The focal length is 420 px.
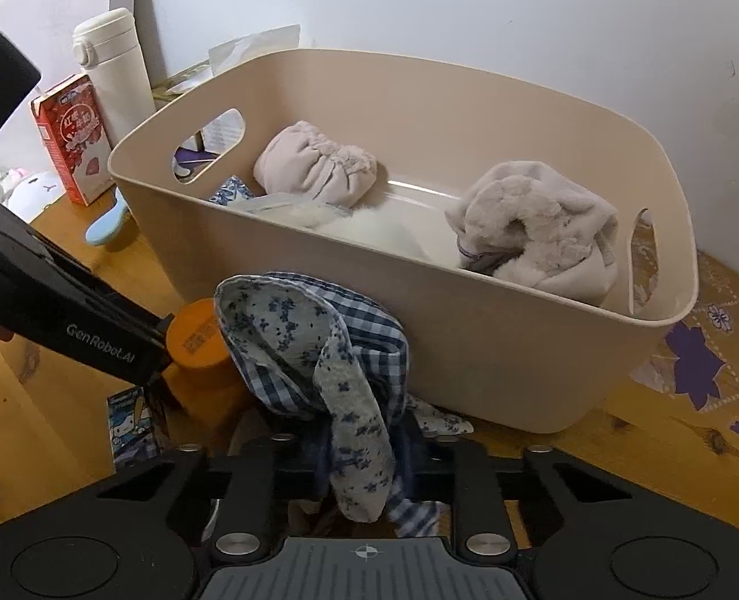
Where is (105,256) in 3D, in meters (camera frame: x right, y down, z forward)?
(-0.219, -0.038, 0.297)

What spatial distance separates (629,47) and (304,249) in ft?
1.019

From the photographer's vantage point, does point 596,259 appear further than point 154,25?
No

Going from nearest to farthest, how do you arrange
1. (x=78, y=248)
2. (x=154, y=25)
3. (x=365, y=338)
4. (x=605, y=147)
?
1. (x=365, y=338)
2. (x=605, y=147)
3. (x=78, y=248)
4. (x=154, y=25)

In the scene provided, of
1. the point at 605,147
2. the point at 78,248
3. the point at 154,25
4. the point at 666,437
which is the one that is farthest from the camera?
the point at 154,25

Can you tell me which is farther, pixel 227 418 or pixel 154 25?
pixel 154 25

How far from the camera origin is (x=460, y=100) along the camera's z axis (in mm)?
267

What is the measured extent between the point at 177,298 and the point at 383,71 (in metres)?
0.217

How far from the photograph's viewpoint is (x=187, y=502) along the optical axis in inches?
2.61

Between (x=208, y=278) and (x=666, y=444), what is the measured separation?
27.5 cm

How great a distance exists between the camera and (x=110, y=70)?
28.8cm

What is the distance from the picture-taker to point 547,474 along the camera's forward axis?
0.072 metres

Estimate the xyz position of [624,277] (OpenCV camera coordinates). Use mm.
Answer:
(144, -14, 206)

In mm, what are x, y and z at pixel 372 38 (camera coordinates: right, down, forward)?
(3, -257, 354)

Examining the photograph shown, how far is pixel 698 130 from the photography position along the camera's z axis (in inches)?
9.70

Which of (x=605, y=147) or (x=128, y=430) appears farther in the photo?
(x=605, y=147)

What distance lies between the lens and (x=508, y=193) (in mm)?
162

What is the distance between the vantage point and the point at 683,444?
0.630ft

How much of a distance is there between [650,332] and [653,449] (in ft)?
0.444

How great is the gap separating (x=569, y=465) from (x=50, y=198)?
0.642 meters

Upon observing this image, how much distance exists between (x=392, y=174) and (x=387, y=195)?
0.078 ft

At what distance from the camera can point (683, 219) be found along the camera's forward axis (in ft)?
0.497

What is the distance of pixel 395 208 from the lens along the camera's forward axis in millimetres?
306
